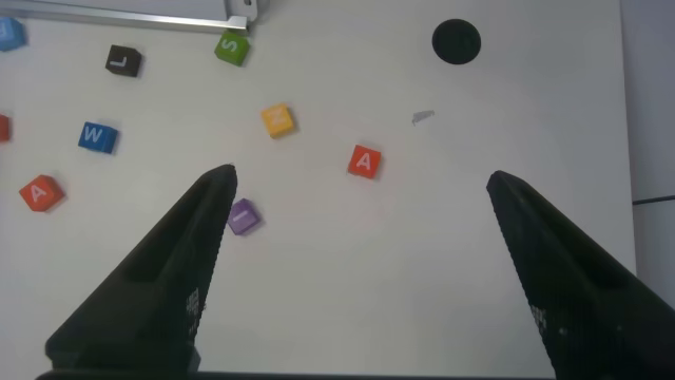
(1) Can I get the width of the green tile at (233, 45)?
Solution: Roughly 1.3 inches.
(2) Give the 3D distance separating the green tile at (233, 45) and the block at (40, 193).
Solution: Roughly 10.6 inches.
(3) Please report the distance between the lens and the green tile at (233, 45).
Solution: Roughly 15.4 inches.
